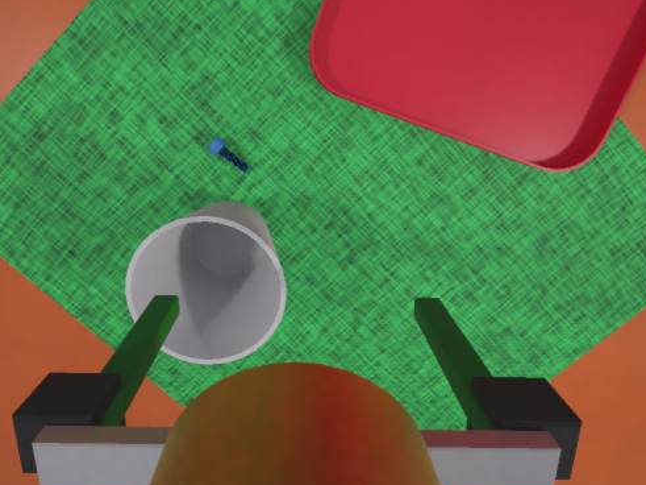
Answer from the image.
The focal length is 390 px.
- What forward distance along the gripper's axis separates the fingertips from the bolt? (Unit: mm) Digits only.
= 123
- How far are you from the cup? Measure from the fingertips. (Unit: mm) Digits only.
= 139
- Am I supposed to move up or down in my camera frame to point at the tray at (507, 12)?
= up
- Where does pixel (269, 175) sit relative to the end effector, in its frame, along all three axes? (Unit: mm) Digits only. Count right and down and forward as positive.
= -21, -29, +133
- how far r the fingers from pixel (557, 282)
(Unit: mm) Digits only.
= 257
